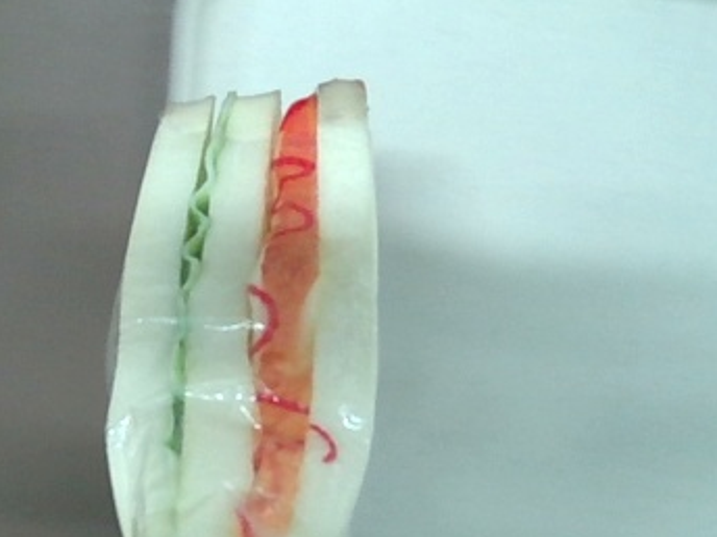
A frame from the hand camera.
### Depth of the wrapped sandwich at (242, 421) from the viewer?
13.7 cm

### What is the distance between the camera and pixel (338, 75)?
27.0 cm

